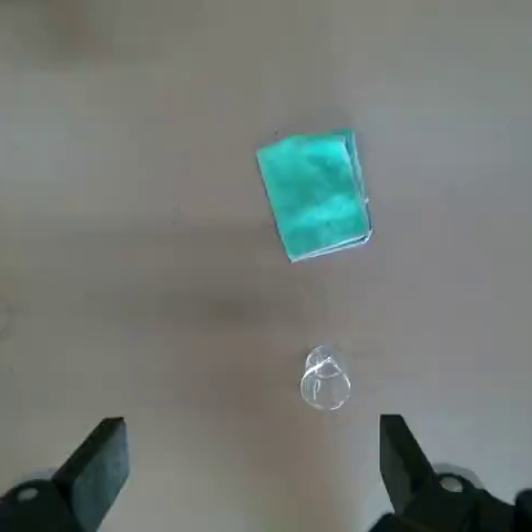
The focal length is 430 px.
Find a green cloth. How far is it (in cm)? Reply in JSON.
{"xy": [313, 177], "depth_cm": 51.8}
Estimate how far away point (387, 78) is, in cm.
50.4
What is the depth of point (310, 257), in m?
0.56
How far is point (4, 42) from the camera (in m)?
0.54
